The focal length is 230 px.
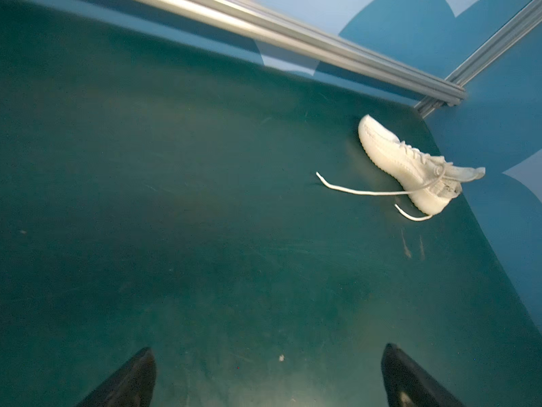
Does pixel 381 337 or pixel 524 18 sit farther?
pixel 524 18

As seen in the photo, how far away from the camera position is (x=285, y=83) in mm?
453

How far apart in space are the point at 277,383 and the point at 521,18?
843 mm

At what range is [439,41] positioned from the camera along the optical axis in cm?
55.8

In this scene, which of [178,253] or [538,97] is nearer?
[178,253]

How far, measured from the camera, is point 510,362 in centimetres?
40.7

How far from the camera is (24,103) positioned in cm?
23.6

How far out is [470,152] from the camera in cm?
61.8

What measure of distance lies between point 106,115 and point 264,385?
1.074ft

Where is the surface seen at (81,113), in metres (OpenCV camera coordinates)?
(-0.211, -0.093, 0.257)

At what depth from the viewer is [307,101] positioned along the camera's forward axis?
462 millimetres

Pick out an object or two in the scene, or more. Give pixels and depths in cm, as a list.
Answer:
- shoe (408, 161): 45.2 cm

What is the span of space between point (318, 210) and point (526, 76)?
61.1cm

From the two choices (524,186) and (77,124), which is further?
(524,186)

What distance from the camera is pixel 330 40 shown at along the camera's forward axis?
1.348ft

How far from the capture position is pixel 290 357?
9.47 inches

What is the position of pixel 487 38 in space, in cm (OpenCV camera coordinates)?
(51.3, -36.4, 58.4)

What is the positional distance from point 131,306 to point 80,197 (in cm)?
11.2
